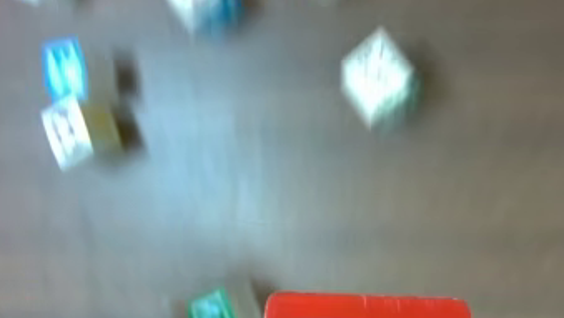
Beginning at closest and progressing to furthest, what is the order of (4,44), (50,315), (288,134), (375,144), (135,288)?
1. (375,144)
2. (288,134)
3. (135,288)
4. (50,315)
5. (4,44)

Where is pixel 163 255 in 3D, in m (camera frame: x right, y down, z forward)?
(-0.077, 0.064, 0.370)

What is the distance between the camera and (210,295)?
320 millimetres

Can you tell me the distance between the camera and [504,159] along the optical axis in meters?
0.283

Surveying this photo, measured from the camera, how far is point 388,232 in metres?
0.307

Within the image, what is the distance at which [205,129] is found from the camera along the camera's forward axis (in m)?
0.364

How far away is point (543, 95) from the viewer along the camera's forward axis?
0.277m

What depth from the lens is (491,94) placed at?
11.37 inches

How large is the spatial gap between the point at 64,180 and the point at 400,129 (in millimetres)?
245

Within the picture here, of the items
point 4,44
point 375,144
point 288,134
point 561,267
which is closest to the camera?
point 561,267

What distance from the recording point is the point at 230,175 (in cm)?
35.3

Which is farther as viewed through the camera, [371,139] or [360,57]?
[371,139]

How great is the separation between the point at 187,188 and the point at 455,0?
0.668ft

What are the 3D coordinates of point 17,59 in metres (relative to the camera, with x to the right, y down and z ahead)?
(-0.192, -0.072, 0.436)

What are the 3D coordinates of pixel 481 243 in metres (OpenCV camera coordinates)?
(0.110, 0.047, 0.284)

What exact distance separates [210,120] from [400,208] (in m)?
0.137

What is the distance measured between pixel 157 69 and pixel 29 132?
0.382ft

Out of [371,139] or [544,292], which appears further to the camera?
[371,139]

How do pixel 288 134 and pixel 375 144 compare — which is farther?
pixel 288 134

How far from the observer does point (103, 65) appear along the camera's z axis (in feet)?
1.263

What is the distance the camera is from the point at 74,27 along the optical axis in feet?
1.366

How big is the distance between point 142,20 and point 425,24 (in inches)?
7.66

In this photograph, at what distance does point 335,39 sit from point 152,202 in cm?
16.2
